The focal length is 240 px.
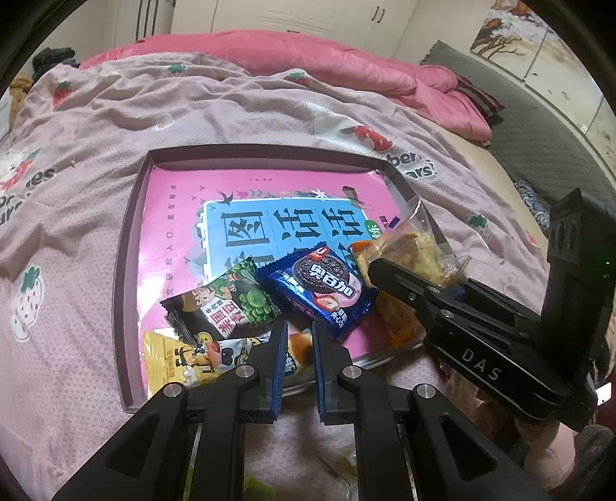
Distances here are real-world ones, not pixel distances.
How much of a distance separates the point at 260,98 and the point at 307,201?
22.0 cm

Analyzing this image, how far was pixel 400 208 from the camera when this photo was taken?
0.909 feet

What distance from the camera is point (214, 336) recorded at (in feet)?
0.41

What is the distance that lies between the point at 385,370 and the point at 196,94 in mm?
453

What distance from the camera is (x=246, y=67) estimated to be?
1.324 feet

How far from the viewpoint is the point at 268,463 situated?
0.11 meters

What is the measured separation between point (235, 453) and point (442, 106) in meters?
1.26

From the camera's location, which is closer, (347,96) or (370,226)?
(370,226)

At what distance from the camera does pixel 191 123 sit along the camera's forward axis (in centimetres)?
25.4

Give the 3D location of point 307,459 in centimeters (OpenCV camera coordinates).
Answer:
(0.3, 12.8, 11.7)

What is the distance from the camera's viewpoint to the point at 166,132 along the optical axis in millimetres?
237

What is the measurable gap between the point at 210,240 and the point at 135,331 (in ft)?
0.30

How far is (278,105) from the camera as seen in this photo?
31.0 cm

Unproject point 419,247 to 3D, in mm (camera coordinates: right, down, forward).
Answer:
(72, -10, 134)

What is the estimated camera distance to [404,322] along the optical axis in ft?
0.54

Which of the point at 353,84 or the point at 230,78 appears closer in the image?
the point at 230,78

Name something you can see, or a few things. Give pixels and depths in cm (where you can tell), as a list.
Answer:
- blue Oreo pack [319,289]: 15.6 cm
- pink duvet [308,58]
- strawberry-print sheet [77,192]
- shallow purple tray [127,246]: 13.7 cm
- green pea snack [227,304]: 13.9 cm
- yellow pack [184,358]: 9.8 cm

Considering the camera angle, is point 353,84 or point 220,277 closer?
point 220,277
